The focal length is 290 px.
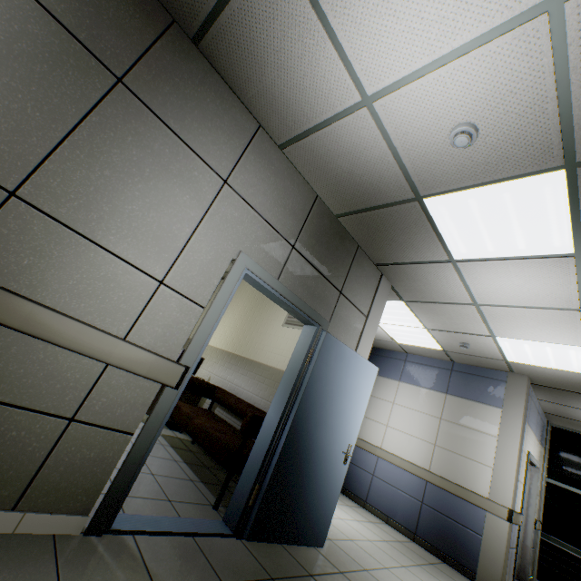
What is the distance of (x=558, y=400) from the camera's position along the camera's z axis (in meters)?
5.62

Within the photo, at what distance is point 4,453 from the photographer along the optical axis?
62.7 inches

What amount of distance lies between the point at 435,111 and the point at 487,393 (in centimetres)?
540

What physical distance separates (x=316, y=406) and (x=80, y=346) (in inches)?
87.5

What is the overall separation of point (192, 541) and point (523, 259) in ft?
12.4

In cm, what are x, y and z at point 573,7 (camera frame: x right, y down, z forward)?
(130, -130, 133)

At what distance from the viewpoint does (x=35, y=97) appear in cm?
165

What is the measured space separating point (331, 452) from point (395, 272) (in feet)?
7.76

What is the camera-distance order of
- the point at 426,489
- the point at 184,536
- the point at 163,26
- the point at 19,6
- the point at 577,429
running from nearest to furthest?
the point at 19,6
the point at 163,26
the point at 184,536
the point at 426,489
the point at 577,429

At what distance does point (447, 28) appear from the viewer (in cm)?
157

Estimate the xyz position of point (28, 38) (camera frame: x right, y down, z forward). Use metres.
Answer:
(-1.46, -1.41, 1.62)

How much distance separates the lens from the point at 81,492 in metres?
1.83

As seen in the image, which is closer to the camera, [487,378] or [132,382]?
[132,382]

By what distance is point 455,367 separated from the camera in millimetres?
6012

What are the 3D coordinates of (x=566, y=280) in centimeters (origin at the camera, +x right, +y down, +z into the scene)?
(267, -10, 281)

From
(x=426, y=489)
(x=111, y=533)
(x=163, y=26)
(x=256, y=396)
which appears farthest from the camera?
(x=426, y=489)

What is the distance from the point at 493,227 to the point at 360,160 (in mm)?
1337

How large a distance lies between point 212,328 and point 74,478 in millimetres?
1251

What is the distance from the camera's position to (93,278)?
1849mm

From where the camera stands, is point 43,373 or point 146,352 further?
point 146,352

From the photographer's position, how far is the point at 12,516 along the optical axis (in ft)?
5.26

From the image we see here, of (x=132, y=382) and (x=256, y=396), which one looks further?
(x=256, y=396)

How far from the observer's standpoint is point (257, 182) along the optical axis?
267cm
